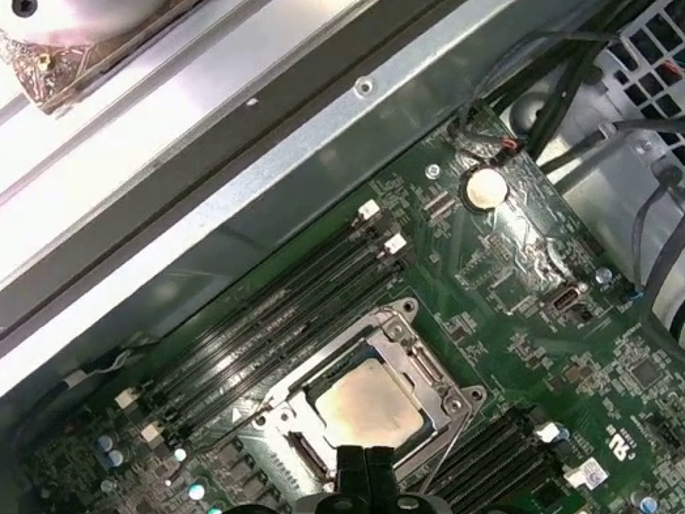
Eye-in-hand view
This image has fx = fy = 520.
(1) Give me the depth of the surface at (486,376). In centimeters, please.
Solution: 25.9cm
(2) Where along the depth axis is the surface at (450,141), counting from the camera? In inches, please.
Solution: 10.5in
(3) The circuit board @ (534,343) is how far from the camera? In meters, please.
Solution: 0.260m
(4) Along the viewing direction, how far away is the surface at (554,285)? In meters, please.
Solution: 0.262m
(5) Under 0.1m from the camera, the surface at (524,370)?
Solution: no
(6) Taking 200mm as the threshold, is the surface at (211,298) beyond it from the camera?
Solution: yes
